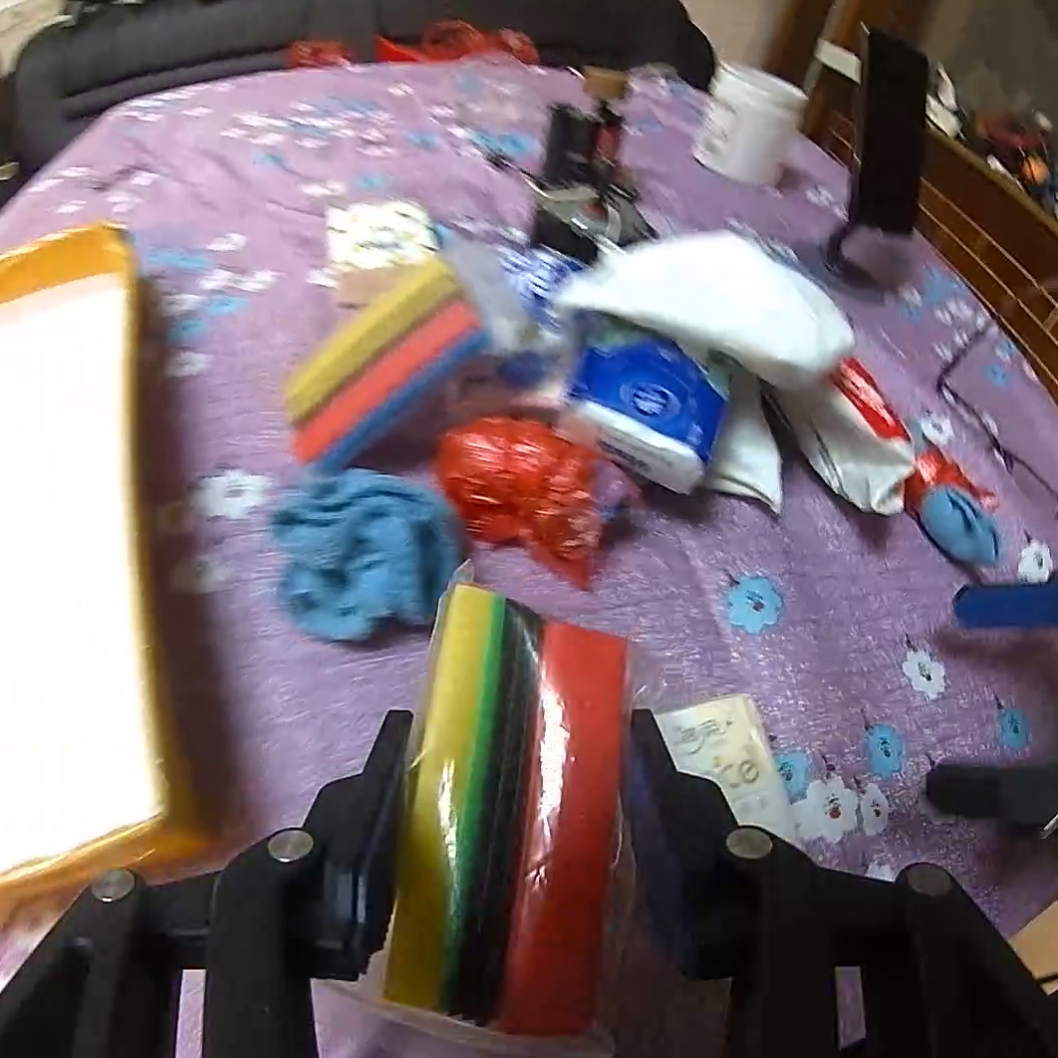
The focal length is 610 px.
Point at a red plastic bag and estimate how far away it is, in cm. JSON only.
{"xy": [523, 485], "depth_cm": 20.4}
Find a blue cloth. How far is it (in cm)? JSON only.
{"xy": [364, 555], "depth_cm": 17.8}
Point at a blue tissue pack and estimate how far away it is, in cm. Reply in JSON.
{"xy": [648, 405], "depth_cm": 20.2}
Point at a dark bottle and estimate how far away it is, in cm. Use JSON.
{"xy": [573, 166], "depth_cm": 36.6}
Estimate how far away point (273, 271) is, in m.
0.292
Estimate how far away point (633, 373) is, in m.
0.206
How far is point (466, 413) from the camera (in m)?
0.219
